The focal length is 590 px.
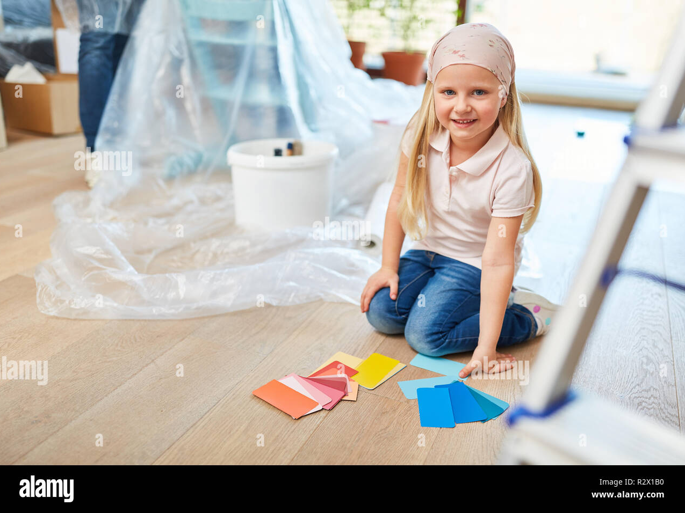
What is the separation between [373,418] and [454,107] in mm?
540

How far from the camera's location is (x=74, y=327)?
116 centimetres

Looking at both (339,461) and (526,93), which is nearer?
(339,461)

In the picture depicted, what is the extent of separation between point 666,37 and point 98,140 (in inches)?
149

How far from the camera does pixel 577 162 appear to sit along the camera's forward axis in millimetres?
2552

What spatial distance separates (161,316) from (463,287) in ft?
2.02

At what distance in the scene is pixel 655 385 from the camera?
104cm

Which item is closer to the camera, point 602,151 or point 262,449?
point 262,449

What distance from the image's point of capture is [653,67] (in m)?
4.05

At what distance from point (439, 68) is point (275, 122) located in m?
0.97

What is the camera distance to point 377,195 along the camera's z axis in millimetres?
1661

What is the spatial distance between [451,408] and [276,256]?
1.97 feet

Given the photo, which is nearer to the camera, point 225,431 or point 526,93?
point 225,431

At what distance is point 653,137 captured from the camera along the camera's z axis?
0.43 m

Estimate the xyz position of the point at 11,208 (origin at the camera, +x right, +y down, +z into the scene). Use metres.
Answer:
(-1.01, -0.15, 1.78)

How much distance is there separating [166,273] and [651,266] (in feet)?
4.03

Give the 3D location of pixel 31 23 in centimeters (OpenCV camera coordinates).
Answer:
(-146, -109, 275)

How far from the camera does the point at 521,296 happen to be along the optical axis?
123 centimetres

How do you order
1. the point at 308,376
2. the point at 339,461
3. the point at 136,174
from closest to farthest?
the point at 339,461, the point at 308,376, the point at 136,174

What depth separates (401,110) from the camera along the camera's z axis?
213cm

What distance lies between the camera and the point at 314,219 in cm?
166

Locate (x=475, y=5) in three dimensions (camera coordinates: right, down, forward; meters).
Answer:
(0.93, -1.76, 4.11)

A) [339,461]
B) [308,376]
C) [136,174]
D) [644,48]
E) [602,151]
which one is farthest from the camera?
[644,48]
